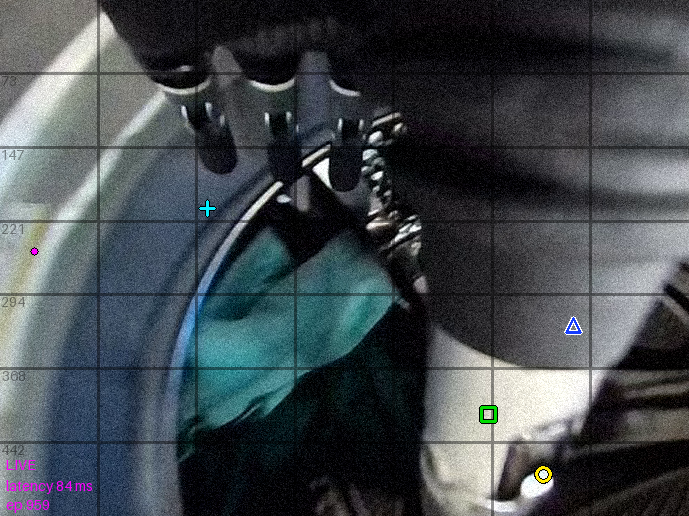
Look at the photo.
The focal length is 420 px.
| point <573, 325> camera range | 72 millimetres. |
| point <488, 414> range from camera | 86 millimetres. |
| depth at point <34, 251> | 89 millimetres. |
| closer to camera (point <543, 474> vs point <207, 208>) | Point <543, 474>. |
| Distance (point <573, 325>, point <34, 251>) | 107 millimetres. |
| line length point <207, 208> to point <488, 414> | 109 millimetres. |
